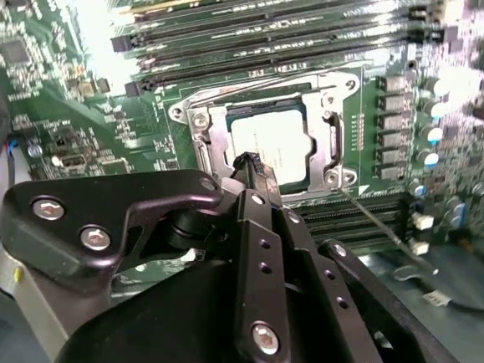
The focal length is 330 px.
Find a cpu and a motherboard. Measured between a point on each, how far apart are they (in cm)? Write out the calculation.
Cpu: pixel (274, 142), depth ≈ 18.4 cm
Motherboard: pixel (64, 117), depth ≈ 18.6 cm
Difference across the image ≈ 11.9 cm
Depth difference = 18.6 − 18.4 = 0.2 cm
Distance = √(difference across the image² + depth difference²) = √(11.9² + 0.2²) = 11.9 cm
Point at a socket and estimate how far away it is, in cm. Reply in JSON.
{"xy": [333, 133], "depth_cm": 18.3}
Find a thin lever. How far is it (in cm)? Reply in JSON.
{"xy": [369, 215], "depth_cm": 21.4}
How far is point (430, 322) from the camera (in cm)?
18.7
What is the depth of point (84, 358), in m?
0.054
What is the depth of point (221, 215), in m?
0.116
